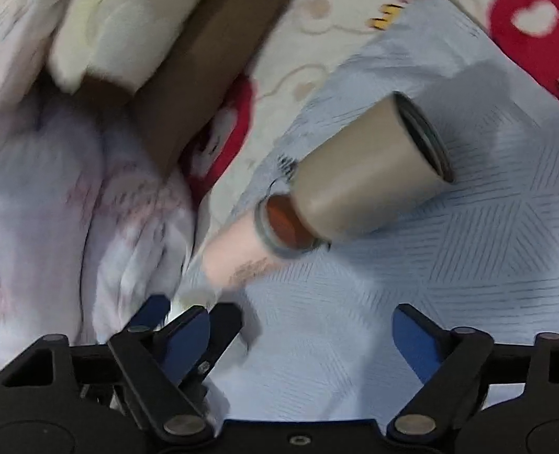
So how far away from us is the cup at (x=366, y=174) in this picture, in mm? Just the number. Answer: 243
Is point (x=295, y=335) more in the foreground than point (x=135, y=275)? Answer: Yes.
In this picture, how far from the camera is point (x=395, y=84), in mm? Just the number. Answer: 309
